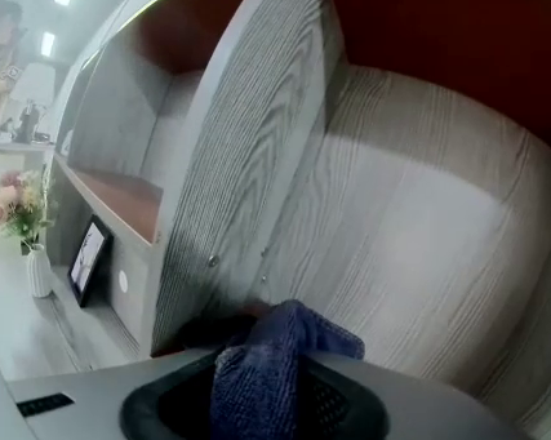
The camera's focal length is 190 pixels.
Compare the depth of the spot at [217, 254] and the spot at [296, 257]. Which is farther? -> spot at [296, 257]
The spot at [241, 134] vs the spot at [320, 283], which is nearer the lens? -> spot at [241, 134]
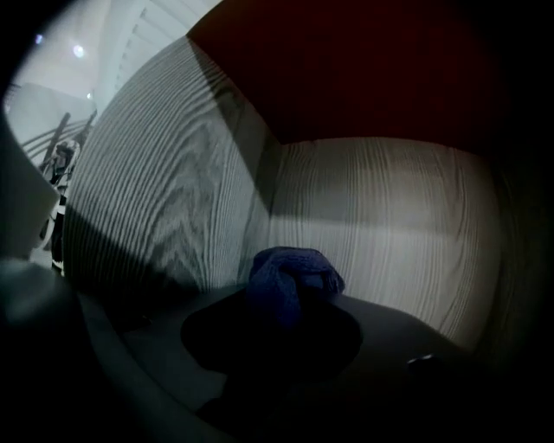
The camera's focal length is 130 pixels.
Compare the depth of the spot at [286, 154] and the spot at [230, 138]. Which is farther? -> spot at [286, 154]
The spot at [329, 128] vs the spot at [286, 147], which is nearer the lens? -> spot at [329, 128]
